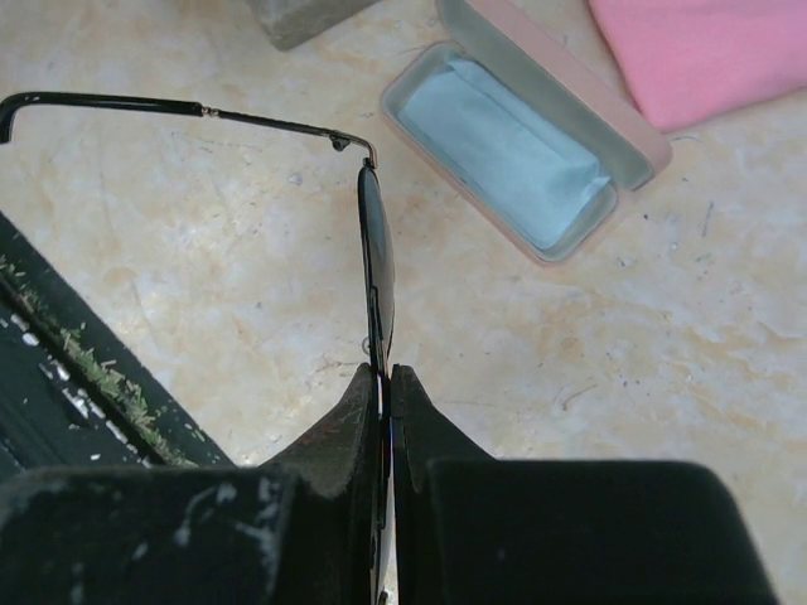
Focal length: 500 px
the light-blue cloth at (520, 164) width across - 6.1 centimetres
closer to viewer the case lid at (494, 30) vs the light-blue cloth at (520, 164) - The case lid
camera depth of the pink garment at (699, 59) - 30.2 centimetres
est. length of the light-blue cloth at (520, 164) - 13.5 centimetres
